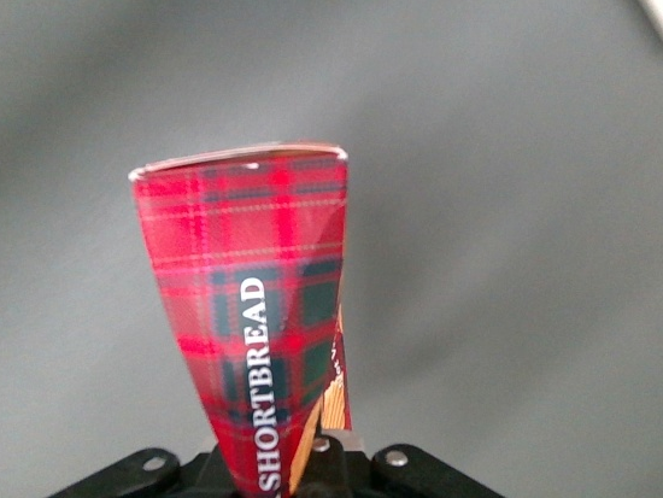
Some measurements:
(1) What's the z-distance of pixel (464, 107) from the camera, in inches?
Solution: about 14.8 inches
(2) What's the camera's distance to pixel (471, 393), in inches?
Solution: about 16.7 inches
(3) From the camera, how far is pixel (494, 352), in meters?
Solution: about 0.418 meters
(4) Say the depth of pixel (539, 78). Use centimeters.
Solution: about 37.9 centimeters
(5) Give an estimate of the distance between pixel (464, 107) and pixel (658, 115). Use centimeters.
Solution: about 17.1 centimeters
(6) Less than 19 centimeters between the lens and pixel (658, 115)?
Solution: no
